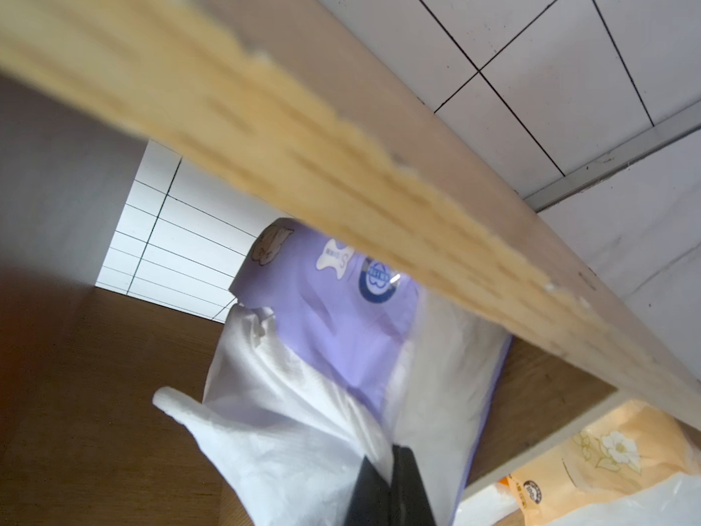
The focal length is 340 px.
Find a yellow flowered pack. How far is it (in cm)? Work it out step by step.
Position in the image: (632, 449)
Edges: (521, 507), (683, 432)
Size in pixels = √((683 - 521)² + (507 - 432)²) = 179 px
True size ≈ 9.2 cm
Depth = focal length · true size / size in pixels = 340 · 9.2 / 179 = 17.5 cm
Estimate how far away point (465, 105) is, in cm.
29.6
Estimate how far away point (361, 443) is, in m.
0.09
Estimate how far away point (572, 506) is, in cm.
17.8
